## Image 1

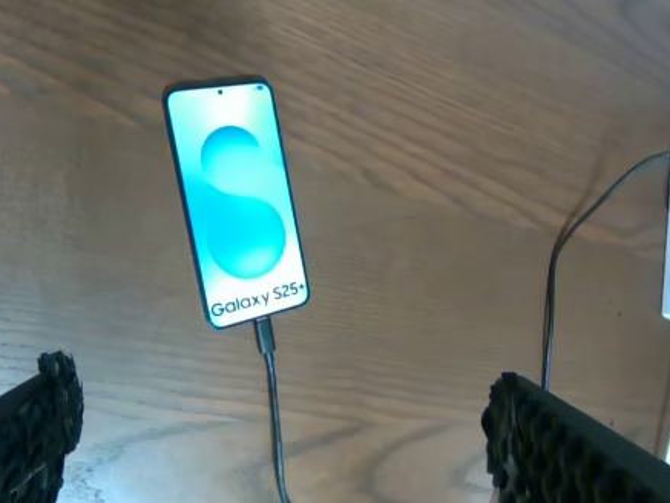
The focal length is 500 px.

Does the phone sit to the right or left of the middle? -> left
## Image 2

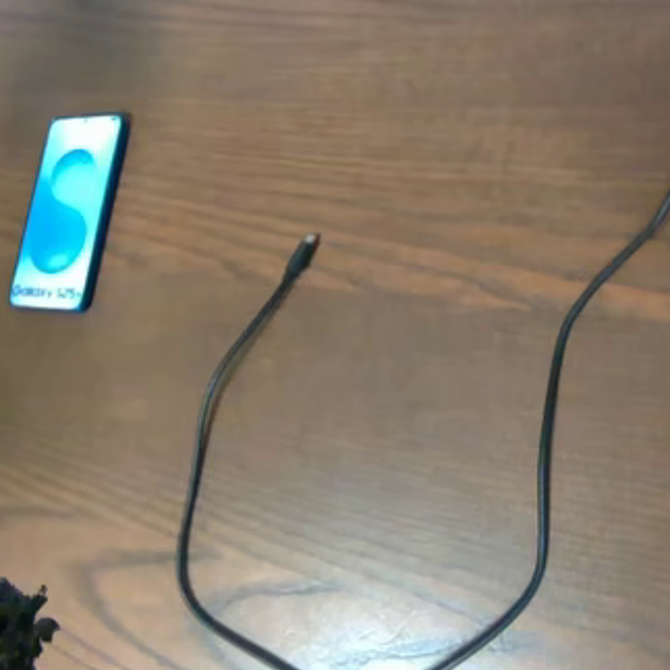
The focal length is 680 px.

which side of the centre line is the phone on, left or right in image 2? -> left
